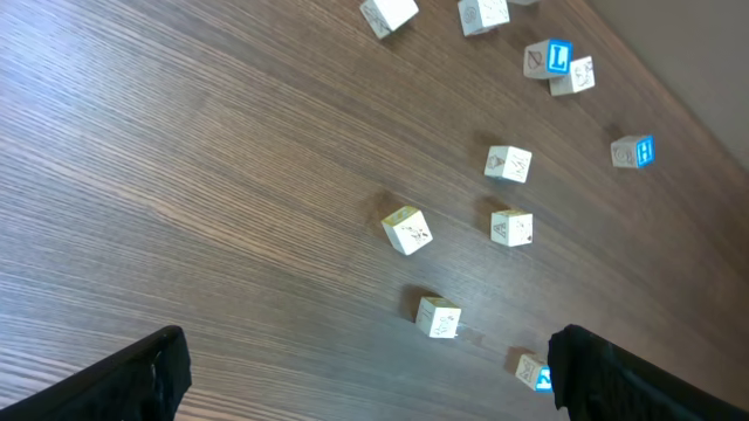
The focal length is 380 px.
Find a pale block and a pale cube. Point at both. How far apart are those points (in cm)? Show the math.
Pale block: at (547, 63), depth ~ 36.1 cm
Pale cube: at (508, 161), depth ~ 36.1 cm
Offset across the image ~ 10.2 cm
Depth offset = 36.1 - 36.1 = 0.0 cm
Straight-line distance = sqrt(offset across the image**2 + depth offset**2) = sqrt(10.2**2 + 0.0**2) = 10.2 cm
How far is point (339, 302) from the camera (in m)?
0.348
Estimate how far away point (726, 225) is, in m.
0.570
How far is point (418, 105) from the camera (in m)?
0.348
